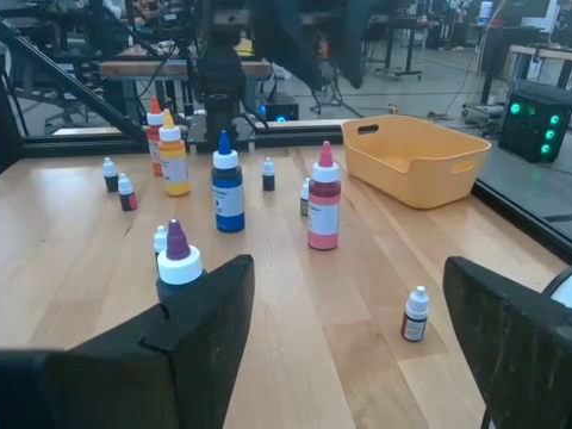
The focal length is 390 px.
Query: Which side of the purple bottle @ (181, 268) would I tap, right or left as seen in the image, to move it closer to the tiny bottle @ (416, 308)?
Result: left
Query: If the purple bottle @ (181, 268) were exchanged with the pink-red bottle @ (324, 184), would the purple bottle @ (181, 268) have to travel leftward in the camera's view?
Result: no
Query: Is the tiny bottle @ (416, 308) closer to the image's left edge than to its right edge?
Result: no
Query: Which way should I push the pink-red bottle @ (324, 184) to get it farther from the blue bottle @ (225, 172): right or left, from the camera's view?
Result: right
